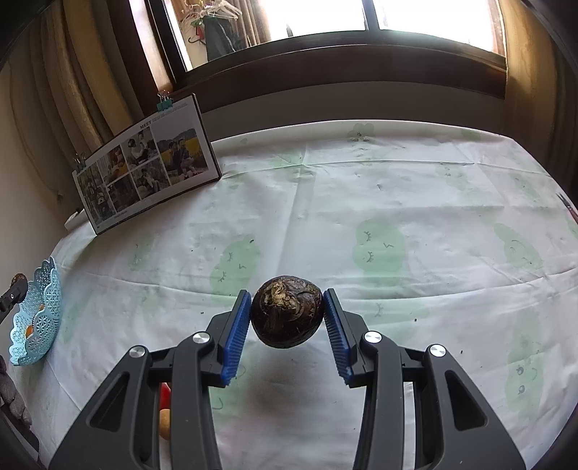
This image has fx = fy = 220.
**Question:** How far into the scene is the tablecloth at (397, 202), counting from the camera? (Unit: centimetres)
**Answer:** Somewhere near 19.7 cm.

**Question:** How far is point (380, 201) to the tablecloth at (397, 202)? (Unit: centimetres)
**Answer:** I get 1.8 cm.

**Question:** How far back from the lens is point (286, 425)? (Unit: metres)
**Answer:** Its depth is about 0.093 m.

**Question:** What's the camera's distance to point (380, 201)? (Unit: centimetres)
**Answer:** 20.4 cm or so.

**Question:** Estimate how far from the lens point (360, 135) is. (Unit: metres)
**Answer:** 0.306 m, roughly.

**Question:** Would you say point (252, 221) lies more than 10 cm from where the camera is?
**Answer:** yes

